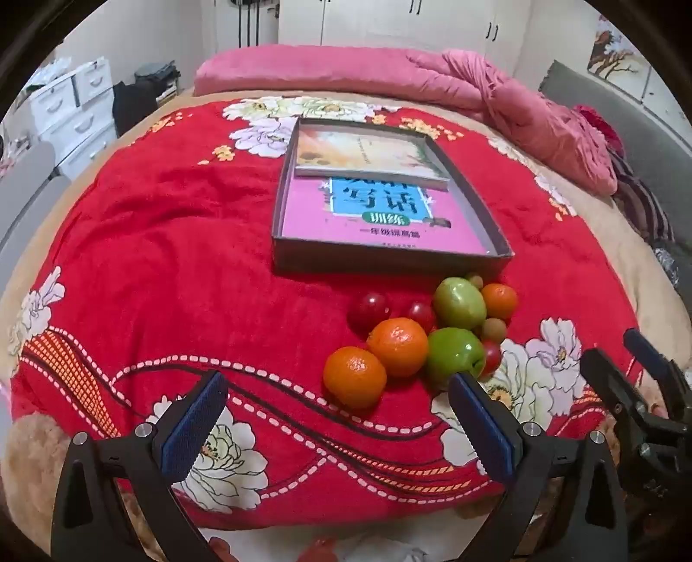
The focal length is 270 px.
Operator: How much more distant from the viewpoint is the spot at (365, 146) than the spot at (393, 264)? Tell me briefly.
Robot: Close to 5 inches.
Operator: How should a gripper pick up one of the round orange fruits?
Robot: Gently, without squeezing hard
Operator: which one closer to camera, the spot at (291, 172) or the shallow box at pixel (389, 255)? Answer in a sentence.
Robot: I'd say the shallow box at pixel (389, 255).
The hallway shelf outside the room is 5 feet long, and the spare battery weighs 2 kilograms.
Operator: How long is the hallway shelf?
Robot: The hallway shelf is 5 feet long.
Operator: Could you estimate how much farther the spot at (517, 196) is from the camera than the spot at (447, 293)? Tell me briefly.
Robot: Around 6 inches deeper.
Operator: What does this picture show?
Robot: Two black gripper jaws face a bed with a red floral cover, on which lie several round fruits and a shallow box holding books.
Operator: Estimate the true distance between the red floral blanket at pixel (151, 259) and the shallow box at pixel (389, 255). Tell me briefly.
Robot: Just about 9 inches.
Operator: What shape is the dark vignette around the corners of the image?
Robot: Rounded, like a circular lens edge
